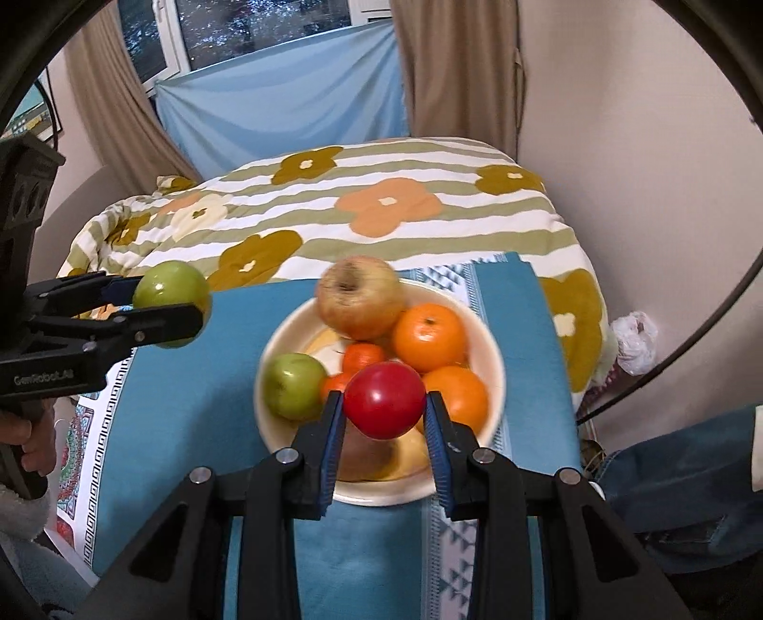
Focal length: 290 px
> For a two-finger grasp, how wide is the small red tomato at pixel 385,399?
3.2 cm
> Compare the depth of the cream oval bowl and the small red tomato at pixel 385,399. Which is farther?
The cream oval bowl
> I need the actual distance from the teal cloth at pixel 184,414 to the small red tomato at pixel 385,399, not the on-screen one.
26.5 cm
